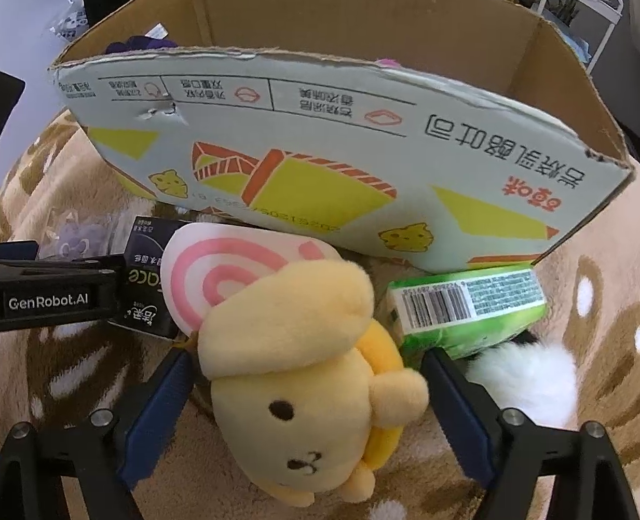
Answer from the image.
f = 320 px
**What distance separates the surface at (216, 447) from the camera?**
14.0 cm.

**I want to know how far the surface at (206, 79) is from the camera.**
8.6 cm.

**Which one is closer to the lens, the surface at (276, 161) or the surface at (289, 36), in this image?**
The surface at (276, 161).

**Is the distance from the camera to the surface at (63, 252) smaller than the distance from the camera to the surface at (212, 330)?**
No.

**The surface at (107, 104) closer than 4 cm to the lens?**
No.

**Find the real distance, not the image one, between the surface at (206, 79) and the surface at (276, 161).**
4.3 cm.

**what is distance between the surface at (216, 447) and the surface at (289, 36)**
27.1 cm.

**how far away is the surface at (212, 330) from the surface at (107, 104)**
10.8 cm.

